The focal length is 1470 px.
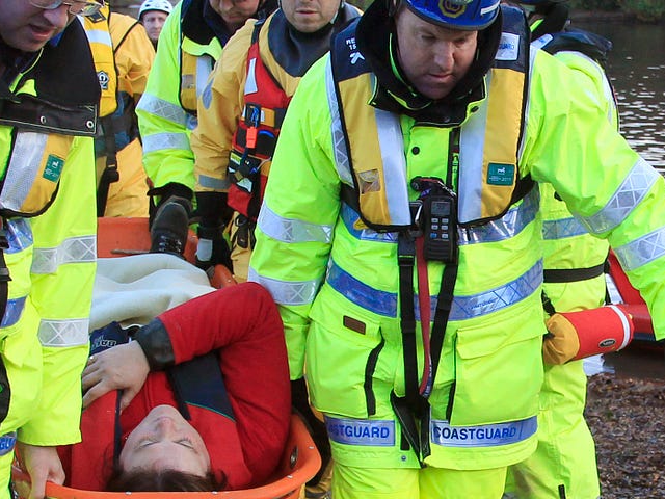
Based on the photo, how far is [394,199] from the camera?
3.06 m

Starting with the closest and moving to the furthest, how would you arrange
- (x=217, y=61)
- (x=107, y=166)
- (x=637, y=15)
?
(x=217, y=61)
(x=107, y=166)
(x=637, y=15)

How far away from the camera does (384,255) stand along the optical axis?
3.14 metres

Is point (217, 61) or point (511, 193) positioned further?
point (217, 61)

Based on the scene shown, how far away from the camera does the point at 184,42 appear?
16.9ft

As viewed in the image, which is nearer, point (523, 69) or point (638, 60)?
point (523, 69)

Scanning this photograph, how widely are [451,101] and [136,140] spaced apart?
14.8ft

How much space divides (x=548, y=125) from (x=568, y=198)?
0.53 feet

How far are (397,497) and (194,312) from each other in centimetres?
67

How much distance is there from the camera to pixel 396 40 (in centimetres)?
301

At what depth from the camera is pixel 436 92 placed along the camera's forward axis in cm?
299

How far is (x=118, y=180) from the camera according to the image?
6.94 m

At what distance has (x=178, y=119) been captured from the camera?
516 cm

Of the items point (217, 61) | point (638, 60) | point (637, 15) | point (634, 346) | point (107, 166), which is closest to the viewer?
point (217, 61)

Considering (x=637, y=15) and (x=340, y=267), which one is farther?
(x=637, y=15)

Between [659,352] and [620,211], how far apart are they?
229 inches

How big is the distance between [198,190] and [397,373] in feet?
6.34

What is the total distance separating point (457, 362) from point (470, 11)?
0.77 m

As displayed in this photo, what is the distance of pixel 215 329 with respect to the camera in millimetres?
3424

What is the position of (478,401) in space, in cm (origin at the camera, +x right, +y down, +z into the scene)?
(31, 33, 316)

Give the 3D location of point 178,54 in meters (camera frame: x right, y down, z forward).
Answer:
(-0.53, -0.68, 5.19)

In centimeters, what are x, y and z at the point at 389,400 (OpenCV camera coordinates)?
(12, 33, 319)

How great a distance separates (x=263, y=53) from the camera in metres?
4.64
